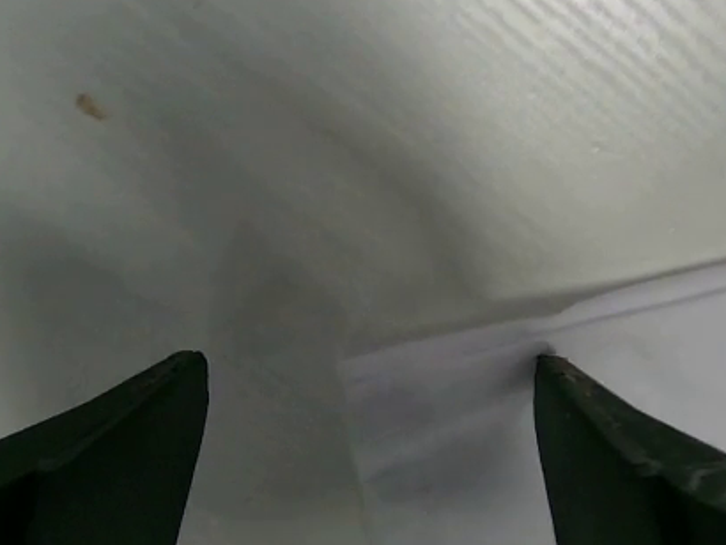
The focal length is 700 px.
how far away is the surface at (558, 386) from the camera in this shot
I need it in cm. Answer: 12.5 cm
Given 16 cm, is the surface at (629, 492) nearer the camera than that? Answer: yes
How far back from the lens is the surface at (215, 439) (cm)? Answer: 16.6 cm
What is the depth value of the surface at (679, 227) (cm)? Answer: 14.5 cm
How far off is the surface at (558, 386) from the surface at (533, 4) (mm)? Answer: 71 mm
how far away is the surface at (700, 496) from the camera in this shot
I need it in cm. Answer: 7.1 cm
